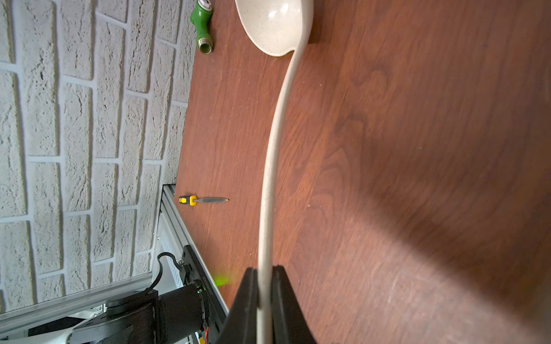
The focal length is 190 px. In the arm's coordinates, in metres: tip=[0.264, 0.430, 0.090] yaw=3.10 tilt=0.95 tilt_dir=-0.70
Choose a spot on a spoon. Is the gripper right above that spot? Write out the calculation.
Spoon: pixel (276, 22)
Spot straight below the gripper: (343, 247)
Gap right in the picture ≈ -0.061 m
Gap up in the picture ≈ 0.196 m
Picture right, in the arm's axes = (cos(yaw), sin(yaw)) = (cos(3.10), sin(3.10)) = (-0.999, 0.042)
Picture up, in the arm's axes = (-sin(yaw), cos(yaw)) = (-0.042, -0.999)
Move = gap right * picture right + gap up * picture up = -0.061 * (-0.999, 0.042) + 0.196 * (-0.042, -0.999) = (0.053, -0.198) m
Goal = tip + move = (0.264, 0.430) + (0.053, -0.198) = (0.317, 0.232) m
Distance to move = sqrt(0.053^2 + (-0.198)^2) = 0.205 m
Lined up (within 0.02 m)? 0.205 >= 0.02, so no
